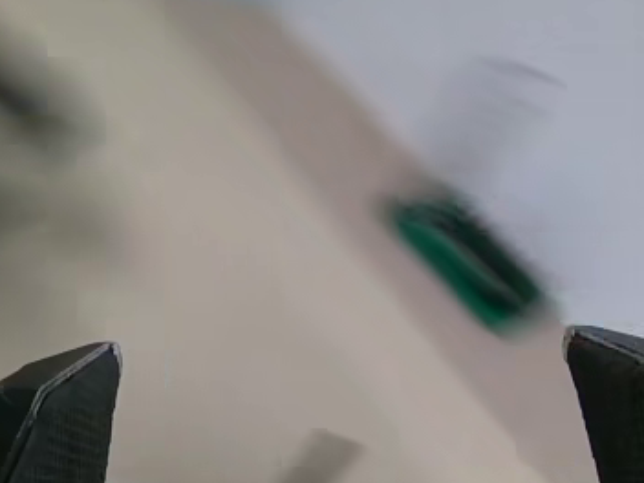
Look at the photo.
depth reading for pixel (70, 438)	3.1 inches.
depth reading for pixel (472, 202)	29.8 inches.
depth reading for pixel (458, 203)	29.0 inches.
